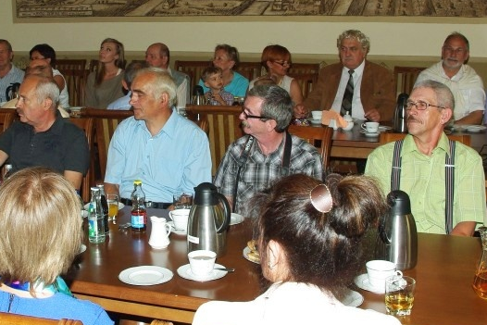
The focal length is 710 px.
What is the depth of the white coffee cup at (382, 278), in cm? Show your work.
Opposite edges: (367, 273), (402, 273)
True span ≈ 9.6 cm
Span in the image = 402 - 367 = 35 px
Depth = focal length × true span / span in the image = 710 × 9.6 / 35 = 194.7 cm
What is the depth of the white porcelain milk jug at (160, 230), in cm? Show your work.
Opposite edges: (160, 217), (158, 249)
True span ≈ 10.6 cm
Span in the image = √((160 - 158)² + (249 - 217)²) = 32 px
Depth = focal length × true span / span in the image = 710 × 10.6 / 32 = 235.2 cm
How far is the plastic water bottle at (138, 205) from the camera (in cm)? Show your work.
Opposite edges: (138, 179), (138, 231)
True span ≈ 18.3 cm
Span in the image = 231 - 179 = 52 px
Depth = focal length × true span / span in the image = 710 × 18.3 / 52 = 249.9 cm
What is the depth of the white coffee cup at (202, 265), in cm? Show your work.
Opposite edges: (187, 258), (216, 258)
True span ≈ 8.2 cm
Span in the image = 216 - 187 = 29 px
Depth = focal length × true span / span in the image = 710 × 8.2 / 29 = 200.8 cm
